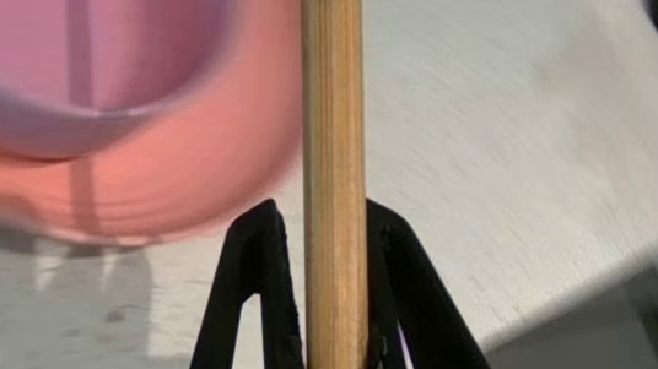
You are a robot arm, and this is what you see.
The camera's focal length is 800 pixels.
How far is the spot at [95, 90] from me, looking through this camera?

Approx. 27.6 cm

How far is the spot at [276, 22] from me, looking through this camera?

Approx. 32.9 cm

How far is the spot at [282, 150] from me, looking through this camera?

Approx. 30.3 cm

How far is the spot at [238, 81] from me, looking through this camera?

Approx. 31.2 cm

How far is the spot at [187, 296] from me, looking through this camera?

Approx. 27.7 cm

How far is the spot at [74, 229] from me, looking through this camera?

Approx. 23.9 cm

